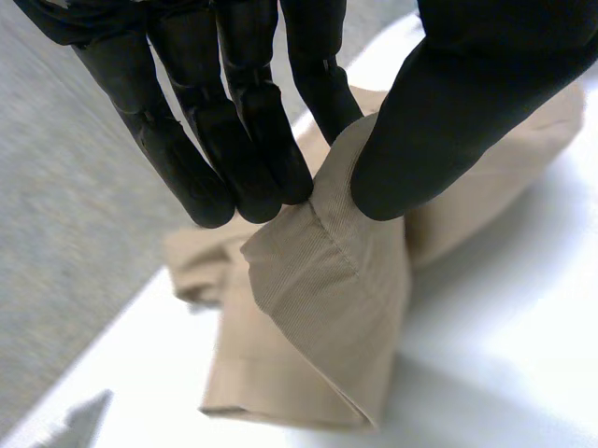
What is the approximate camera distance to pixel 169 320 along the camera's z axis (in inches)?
18.63

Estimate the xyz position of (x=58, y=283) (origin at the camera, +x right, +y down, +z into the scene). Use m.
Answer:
(-0.355, 0.083, 0.535)

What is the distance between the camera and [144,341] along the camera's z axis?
0.472 m

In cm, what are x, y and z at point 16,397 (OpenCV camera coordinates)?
(-39.9, 24.0, 51.3)

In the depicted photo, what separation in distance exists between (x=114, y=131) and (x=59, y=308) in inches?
11.04

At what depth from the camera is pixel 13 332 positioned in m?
0.508

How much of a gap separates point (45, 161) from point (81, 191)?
62mm

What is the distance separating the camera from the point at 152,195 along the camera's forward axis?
0.606 meters

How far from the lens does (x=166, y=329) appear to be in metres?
0.460

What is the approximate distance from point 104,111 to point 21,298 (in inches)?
11.68

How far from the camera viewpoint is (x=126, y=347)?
0.488 metres

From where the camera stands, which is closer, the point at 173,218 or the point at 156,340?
the point at 156,340

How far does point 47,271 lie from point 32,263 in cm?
2.1

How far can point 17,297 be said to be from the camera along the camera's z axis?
0.508 metres

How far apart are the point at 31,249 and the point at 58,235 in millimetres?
38

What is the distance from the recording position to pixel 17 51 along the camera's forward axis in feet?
1.636

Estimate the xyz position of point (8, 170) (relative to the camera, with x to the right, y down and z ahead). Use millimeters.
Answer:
(-398, -78, 497)

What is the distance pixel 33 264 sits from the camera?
0.517 meters

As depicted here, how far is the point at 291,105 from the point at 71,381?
609 millimetres
